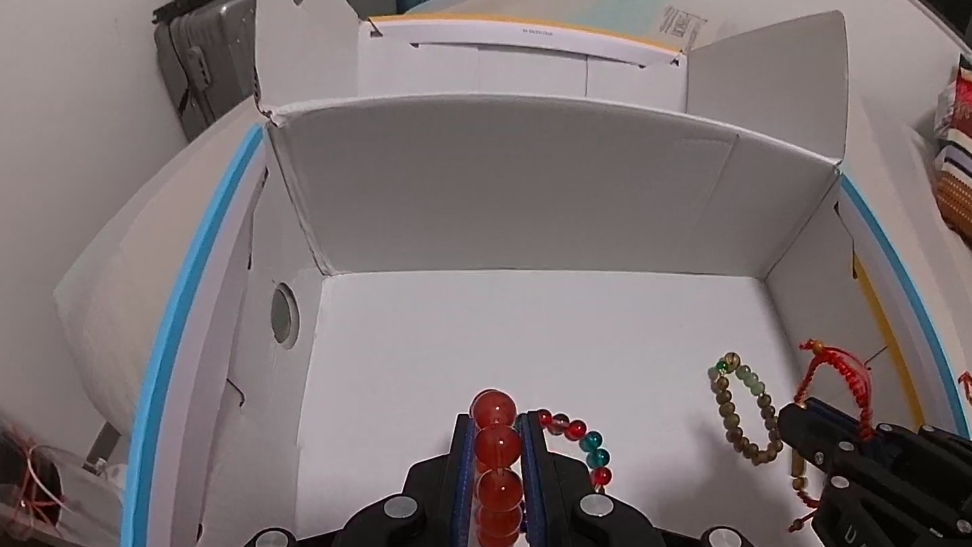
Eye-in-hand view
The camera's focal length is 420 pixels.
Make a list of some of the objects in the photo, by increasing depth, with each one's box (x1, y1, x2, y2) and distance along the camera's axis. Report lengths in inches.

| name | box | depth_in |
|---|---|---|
| red green bead bracelet | [538, 410, 612, 493] | 8.0 |
| brown green bead bracelet | [707, 353, 784, 466] | 9.0 |

